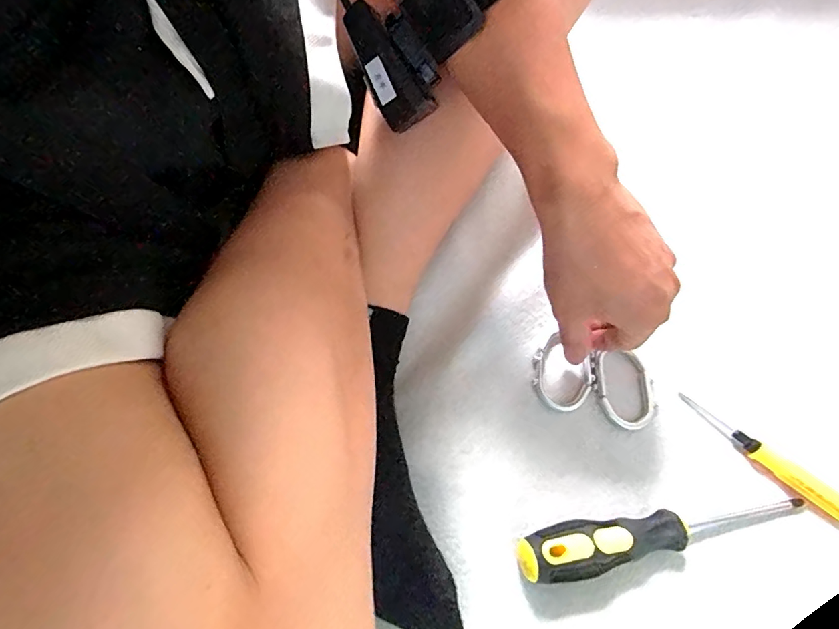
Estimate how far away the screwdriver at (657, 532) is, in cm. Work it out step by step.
Edge pixels: (516, 543), (802, 507)
Real size across the view ~ 18.5 cm
Apparent size = sqrt((802 - 516)**2 + (543 - 507)**2) = 288 px
Focal length ~ 470 px
Depth = focal length * real size / apparent size = 470 * 18.5 / 288 = 30.2 cm
